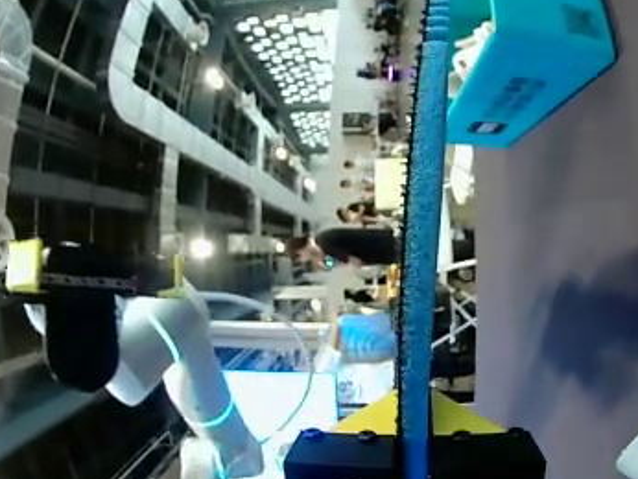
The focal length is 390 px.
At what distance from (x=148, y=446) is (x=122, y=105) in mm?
6213

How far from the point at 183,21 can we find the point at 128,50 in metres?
1.631

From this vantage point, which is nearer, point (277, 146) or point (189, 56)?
point (189, 56)

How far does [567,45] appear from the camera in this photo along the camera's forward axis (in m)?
0.290

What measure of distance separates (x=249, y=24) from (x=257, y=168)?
10.936ft

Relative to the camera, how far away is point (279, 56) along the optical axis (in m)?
8.050

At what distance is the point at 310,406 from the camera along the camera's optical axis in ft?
5.961

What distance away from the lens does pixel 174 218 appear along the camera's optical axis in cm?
738.4

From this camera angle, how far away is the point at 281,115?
8.746 m

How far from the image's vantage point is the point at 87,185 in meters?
5.408

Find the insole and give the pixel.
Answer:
(417, 220)

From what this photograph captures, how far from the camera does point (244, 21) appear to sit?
7.575 m

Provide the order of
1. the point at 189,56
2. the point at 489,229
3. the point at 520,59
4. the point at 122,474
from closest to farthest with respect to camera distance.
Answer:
the point at 520,59
the point at 489,229
the point at 122,474
the point at 189,56

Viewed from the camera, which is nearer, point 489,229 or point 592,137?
point 592,137

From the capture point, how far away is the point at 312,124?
28.027ft

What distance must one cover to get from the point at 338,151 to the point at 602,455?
8207 millimetres

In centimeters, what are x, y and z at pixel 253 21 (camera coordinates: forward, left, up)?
(754.8, 169.9, 472.8)

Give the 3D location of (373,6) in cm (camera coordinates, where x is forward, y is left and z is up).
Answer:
(674.1, -82.3, 467.2)
